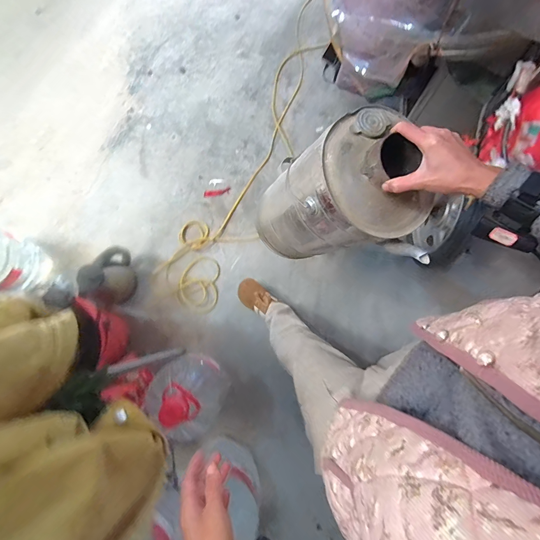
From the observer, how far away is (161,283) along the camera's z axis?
1.243m

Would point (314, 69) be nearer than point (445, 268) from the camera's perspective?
No

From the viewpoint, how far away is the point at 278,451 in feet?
3.931

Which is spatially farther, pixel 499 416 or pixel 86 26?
pixel 86 26

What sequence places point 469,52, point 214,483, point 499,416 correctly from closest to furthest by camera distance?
point 499,416
point 214,483
point 469,52

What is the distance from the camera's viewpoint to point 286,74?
1.432m

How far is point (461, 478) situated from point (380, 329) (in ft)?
3.751

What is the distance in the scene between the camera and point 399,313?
1.273 meters

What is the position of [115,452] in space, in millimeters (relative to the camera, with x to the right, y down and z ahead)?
(-193, 227, 400)

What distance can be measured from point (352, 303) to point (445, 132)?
95.1 centimetres

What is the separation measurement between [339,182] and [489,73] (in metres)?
0.699

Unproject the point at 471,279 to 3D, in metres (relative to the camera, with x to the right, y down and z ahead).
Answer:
(0.731, 0.033, 1.144)

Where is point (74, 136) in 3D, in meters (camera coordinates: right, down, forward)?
(-0.868, -0.593, 1.363)

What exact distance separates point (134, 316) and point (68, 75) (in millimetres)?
1181

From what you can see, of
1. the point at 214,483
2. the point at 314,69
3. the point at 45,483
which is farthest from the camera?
the point at 314,69

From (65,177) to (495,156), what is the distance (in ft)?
5.027

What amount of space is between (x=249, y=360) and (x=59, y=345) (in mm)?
815

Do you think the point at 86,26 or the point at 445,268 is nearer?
the point at 445,268

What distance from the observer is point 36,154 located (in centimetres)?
134.1

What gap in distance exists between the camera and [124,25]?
150.3 cm

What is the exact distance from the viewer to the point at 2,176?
1.327m

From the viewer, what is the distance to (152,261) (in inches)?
49.33

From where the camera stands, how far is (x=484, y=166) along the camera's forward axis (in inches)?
15.36
